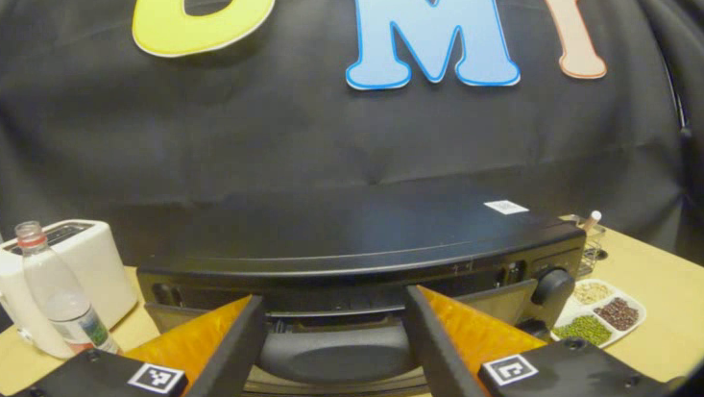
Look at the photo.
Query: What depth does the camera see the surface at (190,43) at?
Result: Around 42.7 centimeters.
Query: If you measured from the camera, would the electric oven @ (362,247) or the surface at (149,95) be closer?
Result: Looks like the electric oven @ (362,247).
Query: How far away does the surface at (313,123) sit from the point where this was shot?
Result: About 49.8 centimeters from the camera.
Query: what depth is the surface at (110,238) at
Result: Estimated at 36.4 centimeters.
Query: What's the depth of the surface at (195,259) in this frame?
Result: Estimated at 20.0 centimeters.
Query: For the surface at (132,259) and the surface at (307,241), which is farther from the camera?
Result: The surface at (132,259) is the more distant one.
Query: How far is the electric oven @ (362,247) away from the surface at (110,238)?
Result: Close to 40.2 centimeters.
